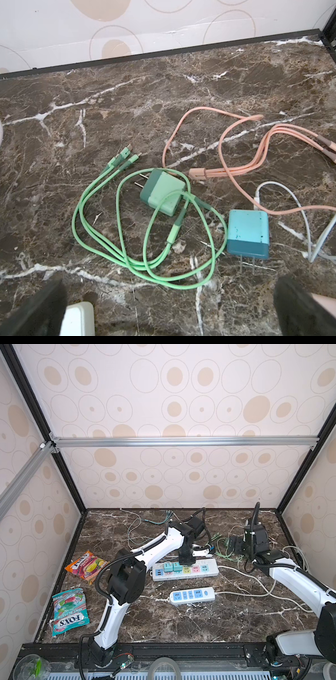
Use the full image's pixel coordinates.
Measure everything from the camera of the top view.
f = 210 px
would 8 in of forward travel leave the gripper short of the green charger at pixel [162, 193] No
